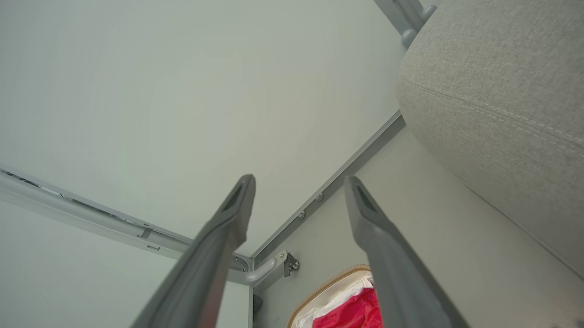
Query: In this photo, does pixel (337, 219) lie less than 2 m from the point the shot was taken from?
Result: Yep.
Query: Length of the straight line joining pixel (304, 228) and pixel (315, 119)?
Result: About 449 mm, straight-line.
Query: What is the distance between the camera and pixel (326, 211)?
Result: About 831 mm from the camera.
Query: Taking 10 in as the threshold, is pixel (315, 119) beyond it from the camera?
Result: Yep.
